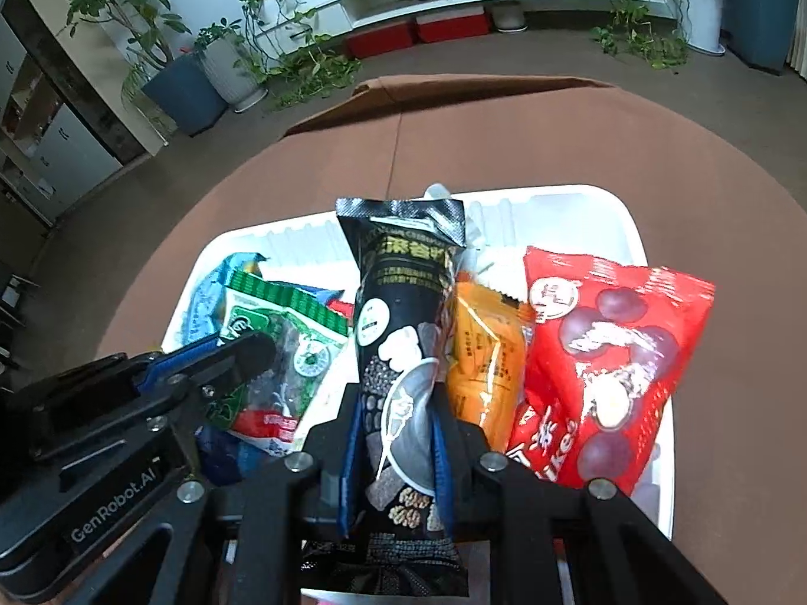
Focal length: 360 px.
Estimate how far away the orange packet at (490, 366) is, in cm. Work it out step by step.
Actual size: about 2.3 cm
Endpoints: (453, 361), (523, 372)
Apparent size = sqrt((523 - 453)^2 + (372 - 361)^2) = 71 px
Depth = focal length * actual size / apparent size = 360 * 2.3 / 71 = 11.7 cm
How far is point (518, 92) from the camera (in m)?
0.25
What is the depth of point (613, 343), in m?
0.09
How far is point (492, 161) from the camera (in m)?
0.22
